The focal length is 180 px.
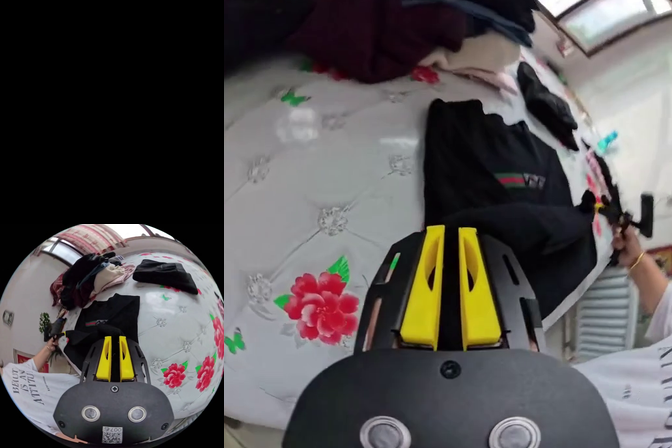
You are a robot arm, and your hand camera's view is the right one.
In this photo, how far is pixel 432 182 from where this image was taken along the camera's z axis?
0.277 metres

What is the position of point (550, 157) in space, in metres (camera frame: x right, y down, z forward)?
(0.340, -0.225, 0.531)

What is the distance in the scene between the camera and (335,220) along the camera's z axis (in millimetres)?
213

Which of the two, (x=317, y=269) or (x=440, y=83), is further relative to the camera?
(x=440, y=83)

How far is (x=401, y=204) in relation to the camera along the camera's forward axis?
0.264m

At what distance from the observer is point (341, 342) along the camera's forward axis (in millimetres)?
175

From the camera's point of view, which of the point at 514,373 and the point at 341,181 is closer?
the point at 514,373

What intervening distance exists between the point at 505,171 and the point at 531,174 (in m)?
0.107

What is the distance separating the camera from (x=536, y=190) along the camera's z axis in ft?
1.421

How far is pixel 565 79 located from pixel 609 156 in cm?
112.7

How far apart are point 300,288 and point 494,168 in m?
0.390

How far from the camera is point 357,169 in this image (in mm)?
243

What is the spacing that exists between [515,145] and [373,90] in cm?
36.3

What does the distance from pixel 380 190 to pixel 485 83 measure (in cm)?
52.1

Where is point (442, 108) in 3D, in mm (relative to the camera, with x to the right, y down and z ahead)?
(-12, -221, 312)

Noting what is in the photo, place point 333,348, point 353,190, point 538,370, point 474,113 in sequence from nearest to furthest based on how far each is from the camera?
1. point 538,370
2. point 333,348
3. point 353,190
4. point 474,113

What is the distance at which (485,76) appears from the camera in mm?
446

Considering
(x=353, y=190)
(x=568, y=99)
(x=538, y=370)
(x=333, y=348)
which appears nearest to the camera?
(x=538, y=370)

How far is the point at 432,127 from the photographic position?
30.3cm

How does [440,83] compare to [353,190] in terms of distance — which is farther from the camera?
[440,83]

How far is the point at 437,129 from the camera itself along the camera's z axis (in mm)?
301

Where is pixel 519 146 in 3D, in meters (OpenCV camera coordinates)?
(0.196, -0.213, 0.455)

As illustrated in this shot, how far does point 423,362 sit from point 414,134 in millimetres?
333
